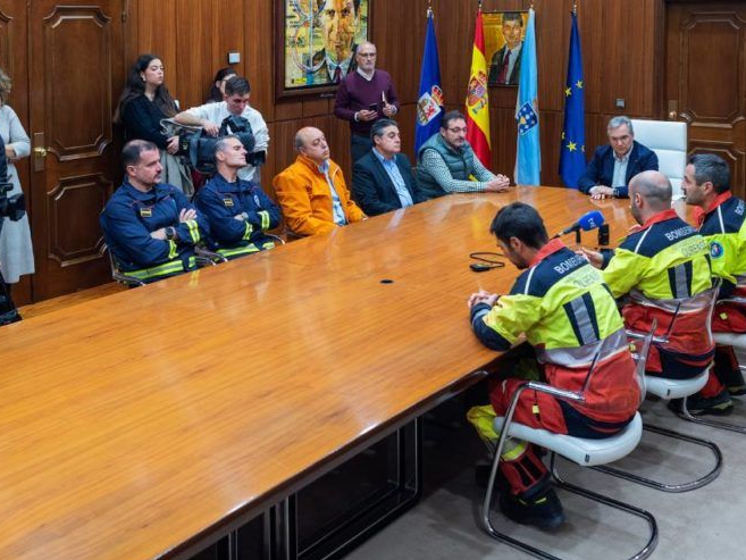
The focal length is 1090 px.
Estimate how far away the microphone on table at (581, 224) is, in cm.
491.2
